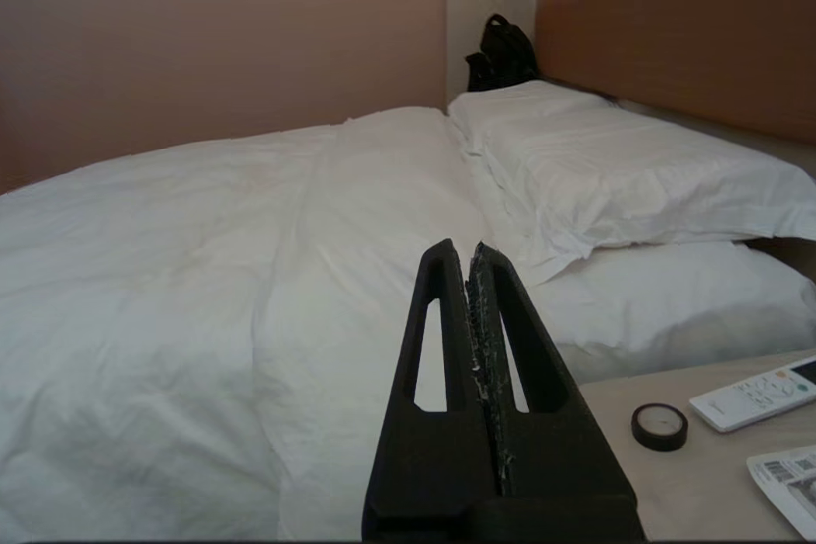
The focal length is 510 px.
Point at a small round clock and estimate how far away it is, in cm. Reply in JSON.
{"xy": [659, 426], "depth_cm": 53.3}
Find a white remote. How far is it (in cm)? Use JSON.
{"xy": [776, 390], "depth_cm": 54.2}
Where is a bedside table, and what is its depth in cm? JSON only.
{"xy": [708, 481], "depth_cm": 47.7}
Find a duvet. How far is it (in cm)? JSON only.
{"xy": [164, 255], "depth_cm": 90.2}
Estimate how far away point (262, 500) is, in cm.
64.8
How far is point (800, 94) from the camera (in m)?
0.739
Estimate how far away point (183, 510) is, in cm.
66.0
